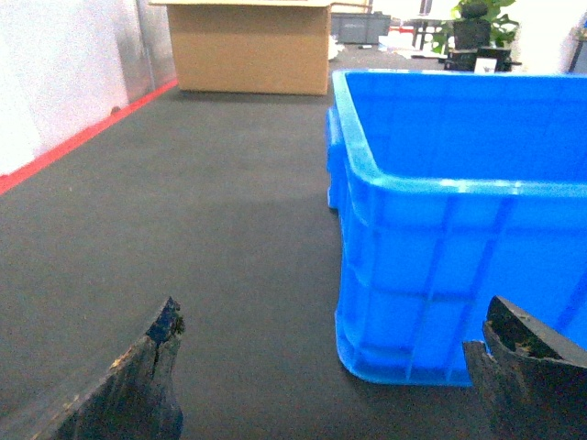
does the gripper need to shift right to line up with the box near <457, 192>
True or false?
true

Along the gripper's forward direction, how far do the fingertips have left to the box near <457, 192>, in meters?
approx. 0.097 m

